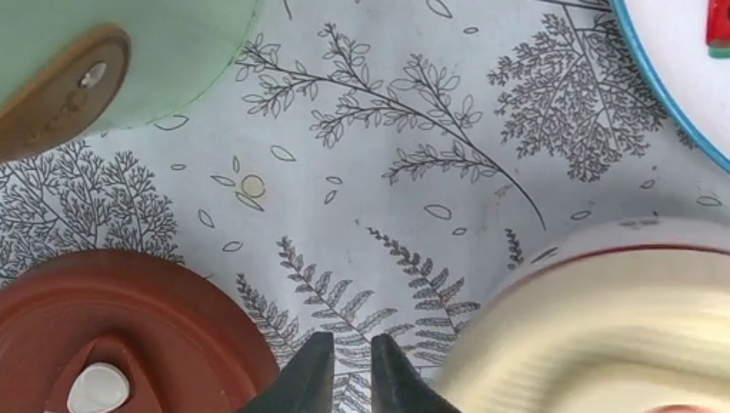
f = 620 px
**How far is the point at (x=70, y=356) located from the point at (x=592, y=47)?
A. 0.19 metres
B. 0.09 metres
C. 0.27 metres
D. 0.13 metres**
A

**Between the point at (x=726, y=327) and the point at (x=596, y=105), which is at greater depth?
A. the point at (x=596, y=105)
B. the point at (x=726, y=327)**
A

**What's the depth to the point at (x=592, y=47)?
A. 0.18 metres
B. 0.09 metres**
A

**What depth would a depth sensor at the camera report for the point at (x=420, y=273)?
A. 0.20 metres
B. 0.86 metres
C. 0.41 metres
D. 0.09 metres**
A

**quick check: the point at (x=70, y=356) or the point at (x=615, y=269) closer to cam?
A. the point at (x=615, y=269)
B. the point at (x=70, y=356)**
A

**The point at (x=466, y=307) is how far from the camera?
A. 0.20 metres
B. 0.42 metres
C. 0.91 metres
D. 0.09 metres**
A

